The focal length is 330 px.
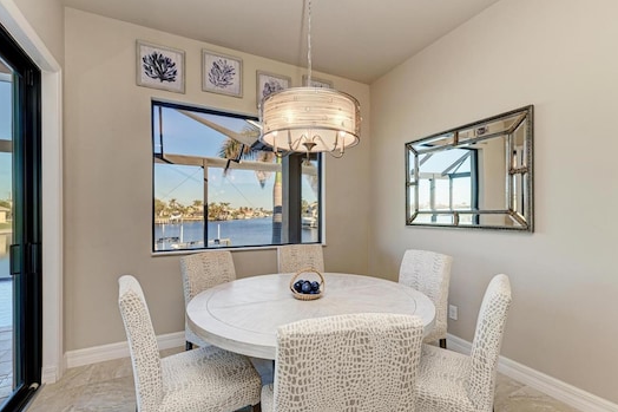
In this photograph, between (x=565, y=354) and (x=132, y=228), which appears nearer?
(x=565, y=354)

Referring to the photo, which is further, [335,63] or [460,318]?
[335,63]

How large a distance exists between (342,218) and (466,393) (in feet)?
8.28

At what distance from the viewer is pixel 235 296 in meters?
1.88

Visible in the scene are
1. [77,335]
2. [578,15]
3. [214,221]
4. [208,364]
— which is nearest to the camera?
[208,364]

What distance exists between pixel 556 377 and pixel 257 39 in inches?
137

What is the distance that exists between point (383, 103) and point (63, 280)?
136 inches

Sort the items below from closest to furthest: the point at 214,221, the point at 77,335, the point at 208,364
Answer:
the point at 208,364 < the point at 77,335 < the point at 214,221

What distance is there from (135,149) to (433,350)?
8.79 ft

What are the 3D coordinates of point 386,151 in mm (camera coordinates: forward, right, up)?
(3660, 866, 605)

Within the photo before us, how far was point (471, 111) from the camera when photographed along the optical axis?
106 inches

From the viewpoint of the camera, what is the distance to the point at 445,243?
292 cm

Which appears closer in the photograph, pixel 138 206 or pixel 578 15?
pixel 578 15

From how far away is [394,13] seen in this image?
2623 mm

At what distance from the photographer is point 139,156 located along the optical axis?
9.10ft

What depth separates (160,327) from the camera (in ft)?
9.33

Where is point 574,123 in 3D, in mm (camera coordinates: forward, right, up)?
(2046, 1666, 516)

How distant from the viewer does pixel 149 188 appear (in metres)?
2.80

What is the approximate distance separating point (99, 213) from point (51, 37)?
126cm

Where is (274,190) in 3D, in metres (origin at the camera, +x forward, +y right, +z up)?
(3.59, -0.38, 0.17)

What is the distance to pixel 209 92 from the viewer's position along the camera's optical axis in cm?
306

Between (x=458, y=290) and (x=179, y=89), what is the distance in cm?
302

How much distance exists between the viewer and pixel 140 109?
2790mm
